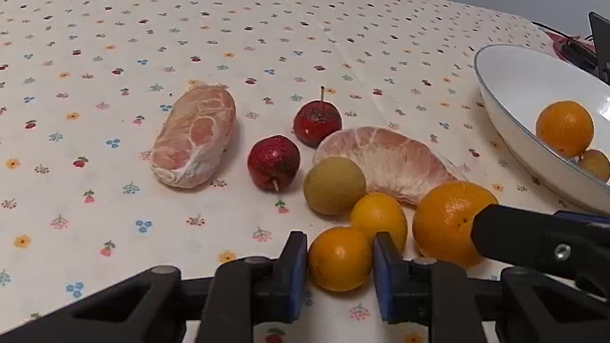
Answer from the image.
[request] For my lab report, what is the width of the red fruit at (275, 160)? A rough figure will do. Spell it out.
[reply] twenty-five millimetres
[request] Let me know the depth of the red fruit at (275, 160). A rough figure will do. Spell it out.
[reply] one hundred eighty-nine millimetres
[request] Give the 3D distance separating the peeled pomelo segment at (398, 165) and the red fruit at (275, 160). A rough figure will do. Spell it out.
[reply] sixty-two millimetres
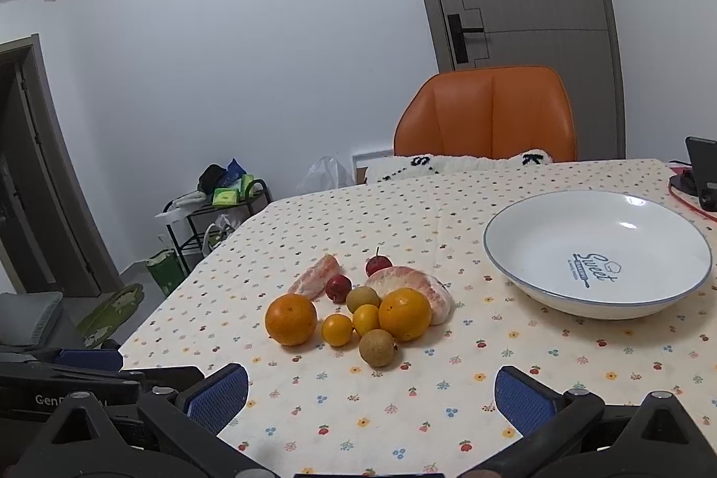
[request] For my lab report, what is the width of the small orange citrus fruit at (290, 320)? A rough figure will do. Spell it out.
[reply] forty-three millimetres
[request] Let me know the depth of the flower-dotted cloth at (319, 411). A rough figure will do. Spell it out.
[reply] two hundred forty-six millimetres
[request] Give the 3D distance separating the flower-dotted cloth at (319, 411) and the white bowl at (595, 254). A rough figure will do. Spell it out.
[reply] two hundred seventy-seven millimetres
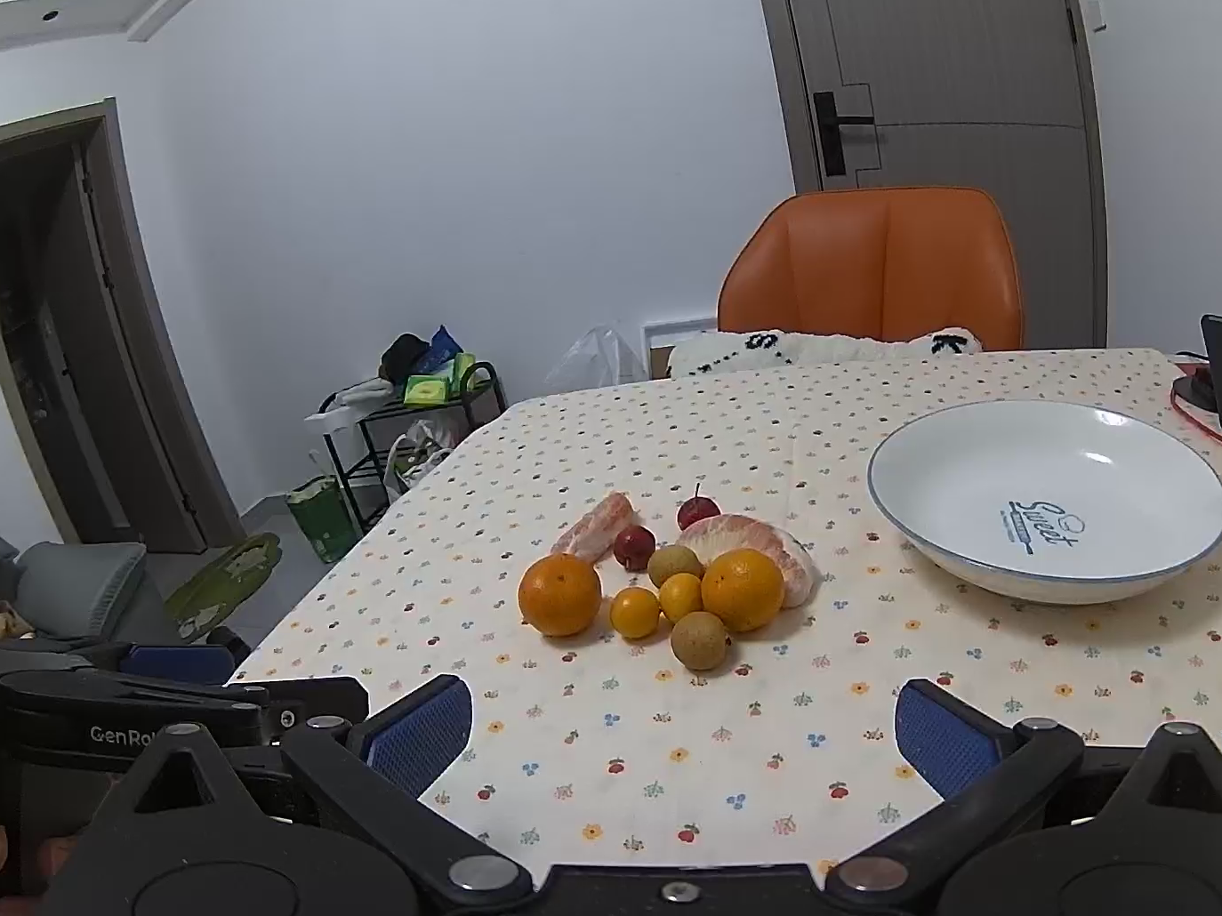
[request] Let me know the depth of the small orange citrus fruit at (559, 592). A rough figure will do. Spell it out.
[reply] three hundred twenty-three millimetres
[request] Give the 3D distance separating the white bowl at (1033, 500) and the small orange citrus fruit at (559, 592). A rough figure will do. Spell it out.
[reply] two hundred seventy-five millimetres
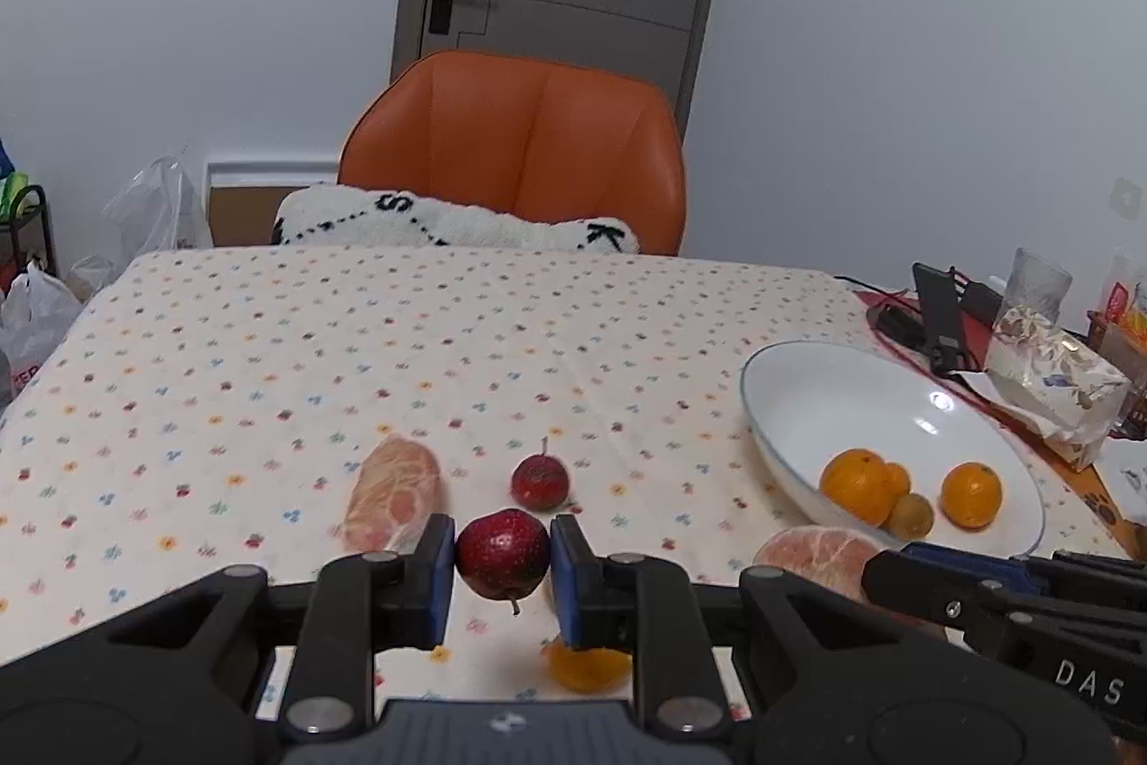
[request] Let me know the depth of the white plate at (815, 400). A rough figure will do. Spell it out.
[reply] three hundred seventy-one millimetres
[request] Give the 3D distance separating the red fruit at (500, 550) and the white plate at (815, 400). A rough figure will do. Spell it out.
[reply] three hundred six millimetres
